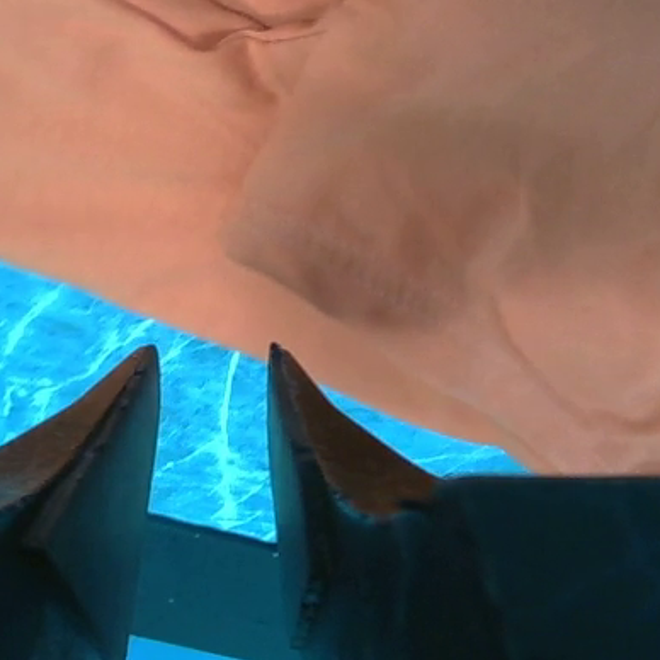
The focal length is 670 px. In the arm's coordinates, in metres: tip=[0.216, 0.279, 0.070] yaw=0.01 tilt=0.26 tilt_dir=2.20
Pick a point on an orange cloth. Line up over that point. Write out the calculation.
Orange cloth: at (422, 130)
Going straight down, the gripper lands at: (242, 246)
Error right in the image ≈ 0.043 m
Error up in the image ≈ 0.035 m
Image right, in the arm's axes = (cos(yaw), sin(yaw)) = (cos(0.01), sin(0.01)) = (1.000, 0.010)
Image up, in the arm's axes = (-sin(yaw), cos(yaw)) = (-0.010, 1.000)
Move = error right · image right + error up · image up = 0.043 · (1.000, 0.010) + 0.035 · (-0.010, 1.000) = (0.043, 0.035) m
New position = tip + move = (0.216, 0.279) + (0.043, 0.035) = (0.259, 0.314) m
Distance to move = √(0.043² + 0.035²) = 0.055 m
Lined up before the move (within 0.02 m)? 0.055 ≥ 0.02, so no
